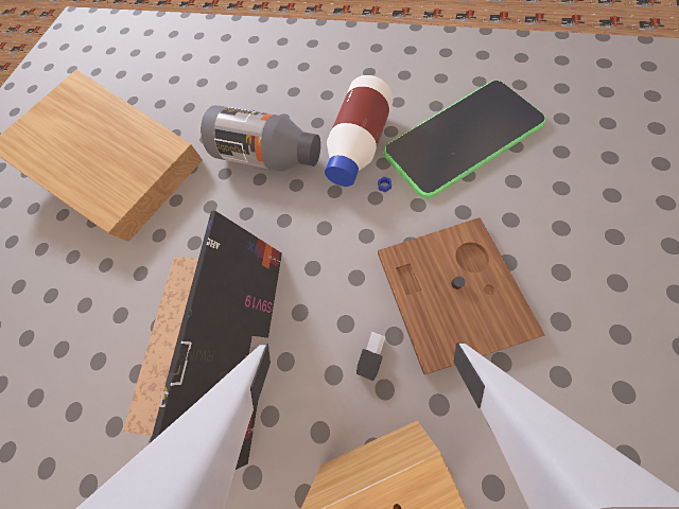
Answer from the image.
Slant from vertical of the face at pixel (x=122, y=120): 79 degrees
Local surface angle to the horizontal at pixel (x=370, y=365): 0 degrees
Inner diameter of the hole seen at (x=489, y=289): 0.009 m
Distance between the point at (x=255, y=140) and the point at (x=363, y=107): 0.105 m
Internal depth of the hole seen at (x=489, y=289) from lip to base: 0.003 m
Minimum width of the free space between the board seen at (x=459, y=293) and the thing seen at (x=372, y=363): 0.019 m
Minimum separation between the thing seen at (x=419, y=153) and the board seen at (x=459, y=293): 0.037 m
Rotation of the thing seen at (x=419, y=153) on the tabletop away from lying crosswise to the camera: 32 degrees
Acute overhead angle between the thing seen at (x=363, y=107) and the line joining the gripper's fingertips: 71 degrees
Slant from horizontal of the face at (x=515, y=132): 1 degree
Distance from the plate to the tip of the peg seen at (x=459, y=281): 0.008 m
